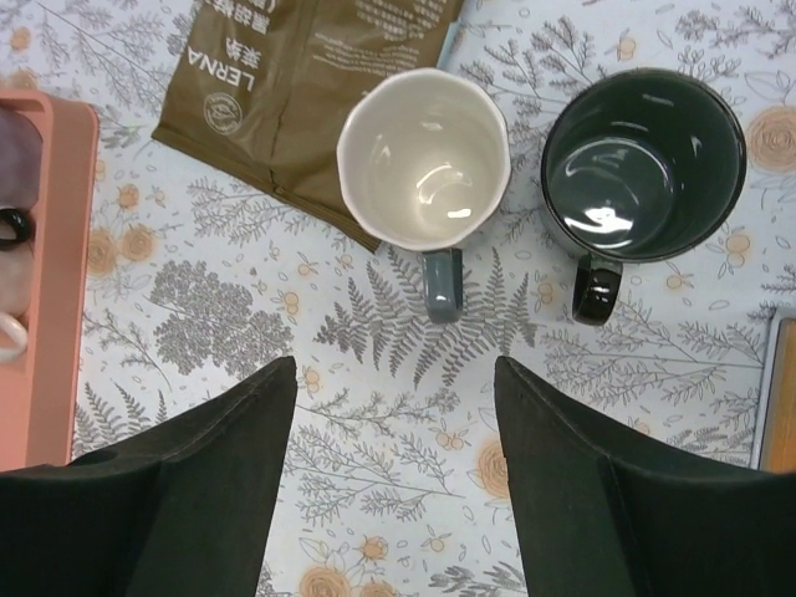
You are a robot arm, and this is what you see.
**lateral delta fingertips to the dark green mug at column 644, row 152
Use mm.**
It's 151 mm right.

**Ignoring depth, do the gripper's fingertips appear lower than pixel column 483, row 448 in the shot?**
No.

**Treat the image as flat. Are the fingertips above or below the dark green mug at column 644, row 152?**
The fingertips appear below the dark green mug at column 644, row 152 in the image.

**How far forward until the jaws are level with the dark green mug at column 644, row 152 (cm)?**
Something like 18.1 cm.

